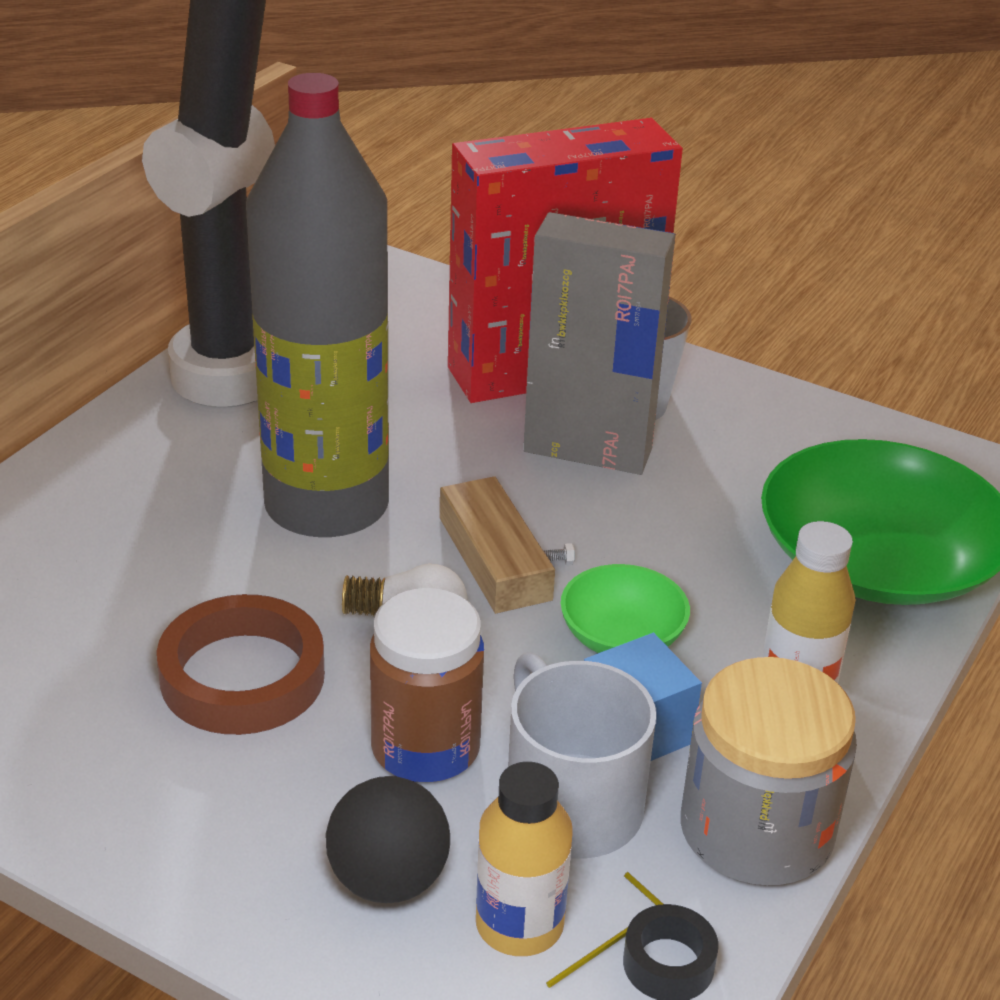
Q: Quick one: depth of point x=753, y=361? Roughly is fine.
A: Around 2677 millimeters.
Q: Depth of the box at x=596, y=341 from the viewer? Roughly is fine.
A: Around 1182 millimeters.
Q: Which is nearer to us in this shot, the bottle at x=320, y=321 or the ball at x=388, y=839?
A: The ball.
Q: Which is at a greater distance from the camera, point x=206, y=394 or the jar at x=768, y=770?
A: Point x=206, y=394.
